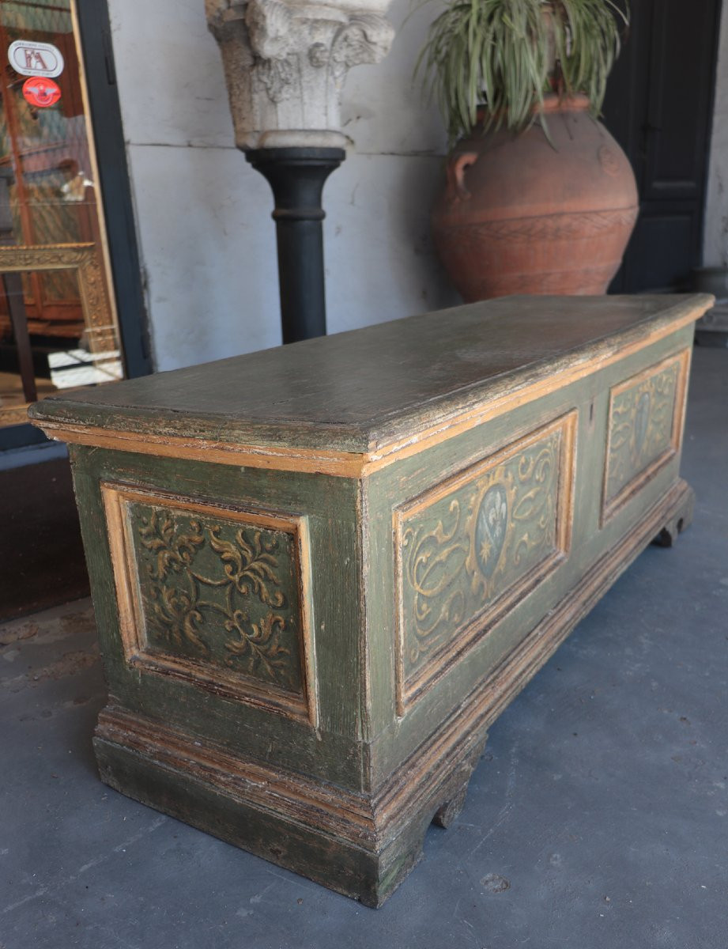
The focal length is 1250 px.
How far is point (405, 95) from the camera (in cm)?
485.0
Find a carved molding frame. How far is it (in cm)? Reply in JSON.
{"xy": [512, 591], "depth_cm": 231.1}
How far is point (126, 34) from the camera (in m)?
3.759
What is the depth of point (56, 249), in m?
3.788
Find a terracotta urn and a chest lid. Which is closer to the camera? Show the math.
Terracotta urn: pixel (537, 207), depth ~ 421.8 cm
Chest lid: pixel (375, 375), depth ~ 208.9 cm
Depths: 208.9 < 421.8
Answer: chest lid
